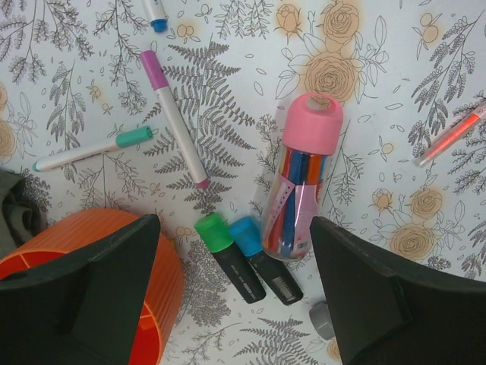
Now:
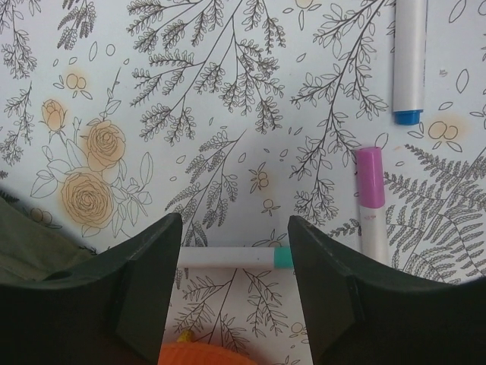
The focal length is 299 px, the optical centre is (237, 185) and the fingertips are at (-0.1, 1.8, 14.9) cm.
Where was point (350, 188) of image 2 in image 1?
[148, 82]
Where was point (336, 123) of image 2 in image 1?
[124, 42]
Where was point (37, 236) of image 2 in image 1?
out of view
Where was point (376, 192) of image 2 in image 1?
[155, 79]
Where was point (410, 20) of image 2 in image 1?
out of view
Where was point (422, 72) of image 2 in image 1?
out of view
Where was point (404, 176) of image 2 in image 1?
[175, 66]
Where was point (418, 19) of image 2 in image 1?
out of view
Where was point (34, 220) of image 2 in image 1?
out of view
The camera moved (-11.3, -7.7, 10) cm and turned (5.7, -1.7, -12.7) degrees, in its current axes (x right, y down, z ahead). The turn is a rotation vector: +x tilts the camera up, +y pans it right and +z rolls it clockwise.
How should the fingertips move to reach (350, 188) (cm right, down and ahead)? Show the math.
Match in image 1: (148, 82)
Lens distortion: small
Without the rotation = (148, 82) rotated by (-5.7, 1.7, 12.7) degrees = (181, 99)
Parallax in x = 181 - 350 = -169 px
Pixels from centre = 181 - 237 = -56 px
Depth = (focal length × move right - pixels from centre × move ahead) / parallax = (299 × (-11.3) - (-56) × 10) / (-169) = (-3378.7 - (-560)) / (-169) = -2818.7 / (-169) = 16.7 cm
Right of the camera = (x - centre x) × depth / focal length = (350 - 237) × 16.7 / 299 = 6.3 cm
Down from the camera = (y - centre y) × depth / focal length = (188 - 185) × 16.7 / 299 = 0.2 cm
Offset = (right, down, depth) - fingertips = (6.3, 0.2, 16.7) - (-0.1, 1.8, 14.9) = (6.4, -1.6, 1.8) cm
Would the fingertips close on that exact spot? no
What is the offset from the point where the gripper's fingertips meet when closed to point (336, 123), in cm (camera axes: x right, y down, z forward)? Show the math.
Match in image 1: (124, 42)
Lens distortion: small
Without the rotation = (124, 42) rotated by (-5.7, 1.7, 12.7) degrees = (168, 59)
Parallax in x = 168 - 336 = -168 px
Pixels from centre = 168 - 237 = -69 px
Depth = (focal length × move right - pixels from centre × move ahead) / parallax = (299 × (-11.3) - (-69) × 10) / (-168) = (-3378.7 - (-690)) / (-168) = -2688.7 / (-168) = 16.0 cm
Right of the camera = (x - centre x) × depth / focal length = (336 - 237) × 16.0 / 299 = 5.3 cm
Down from the camera = (y - centre y) × depth / focal length = (123 - 185) × 16.0 / 299 = -3.3 cm
Offset = (right, down, depth) - fingertips = (5.3, -3.3, 16.0) - (-0.1, 1.8, 14.9) = (5.4, -5.1, 1.1) cm
Would the fingertips close on that exact spot? no
